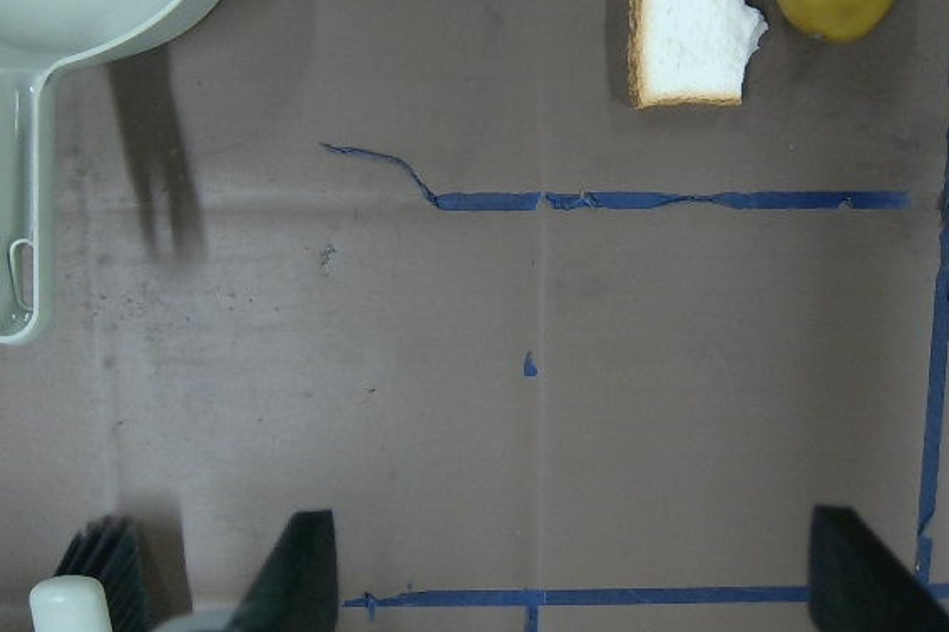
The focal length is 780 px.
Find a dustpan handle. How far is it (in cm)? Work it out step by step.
Pixel: (15, 263)
Edge pixels: (12, 343), (16, 72)
Size in the image = √((16 - 12)² + (343 - 72)²) = 271 px
Physical size ≈ 12.7 cm
Distance from the camera = focal length × physical size / size in the image = 780 × 12.7 / 271 = 36.6 cm
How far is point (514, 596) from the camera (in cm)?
46.8
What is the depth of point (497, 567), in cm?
46.6
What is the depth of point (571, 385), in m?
0.452
